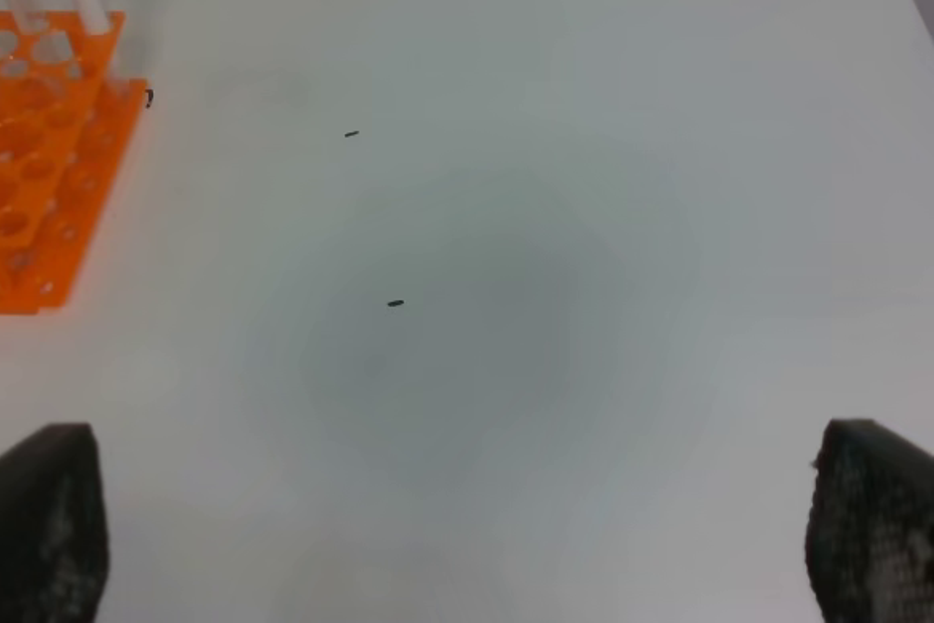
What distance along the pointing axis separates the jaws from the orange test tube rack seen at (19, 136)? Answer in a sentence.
The gripper's remaining advance to be level with the orange test tube rack seen at (19, 136) is 0.379 m.
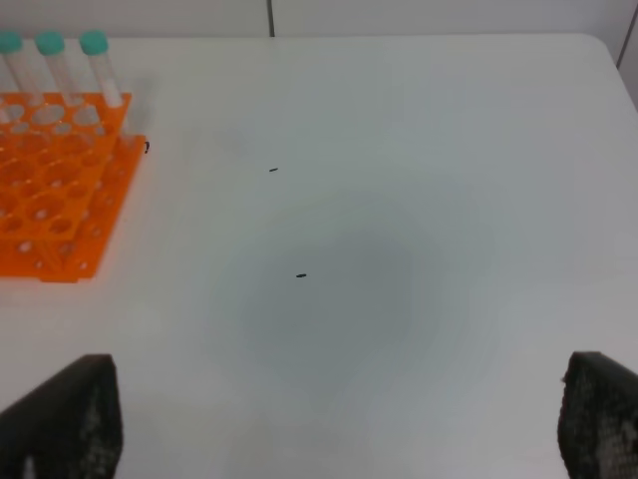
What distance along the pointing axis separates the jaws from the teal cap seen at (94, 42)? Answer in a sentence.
The gripper's remaining advance to be level with the teal cap seen at (94, 42) is 0.414 m.
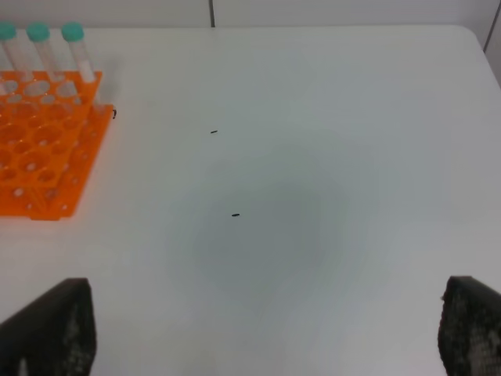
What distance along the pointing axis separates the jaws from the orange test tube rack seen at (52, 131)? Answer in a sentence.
The gripper's remaining advance to be level with the orange test tube rack seen at (52, 131) is 0.382 m.
